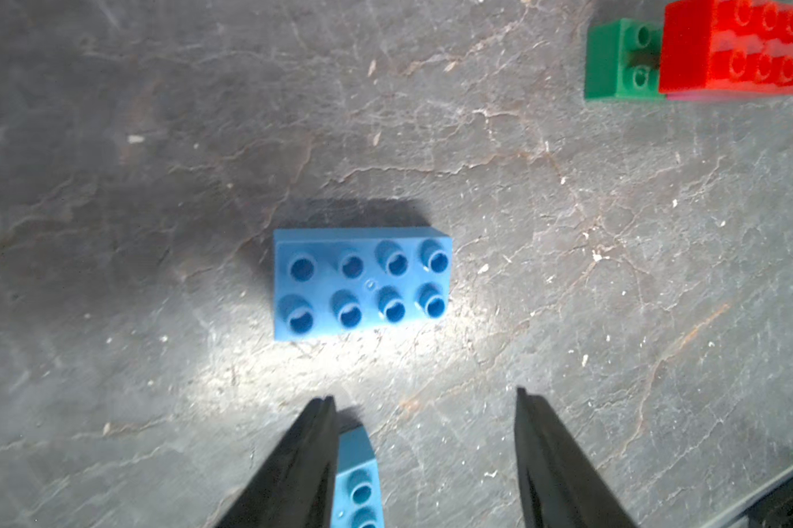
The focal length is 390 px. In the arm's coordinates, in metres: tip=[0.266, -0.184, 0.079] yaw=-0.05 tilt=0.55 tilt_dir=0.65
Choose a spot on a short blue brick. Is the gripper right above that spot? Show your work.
Short blue brick: pixel (359, 491)
Where the gripper would land: (349, 321)
Offset right in the image: about -0.002 m
Offset up in the image: about -0.056 m
Image right, in the arm's axes = (cos(yaw), sin(yaw)) = (cos(-0.05), sin(-0.05)) = (0.999, -0.050)
Image up, in the arm's axes = (-sin(yaw), cos(yaw)) = (0.050, 0.999)
Move = offset right * image right + offset up * image up = -0.002 * (0.999, -0.050) + (-0.056) * (0.050, 0.999) = (-0.005, -0.056) m
Goal = tip + move = (0.266, -0.184) + (-0.005, -0.056) = (0.261, -0.240) m
Distance to move = sqrt((-0.005)^2 + (-0.056)^2) = 0.056 m
Lined up (within 0.02 m)? 0.056 >= 0.02, so no
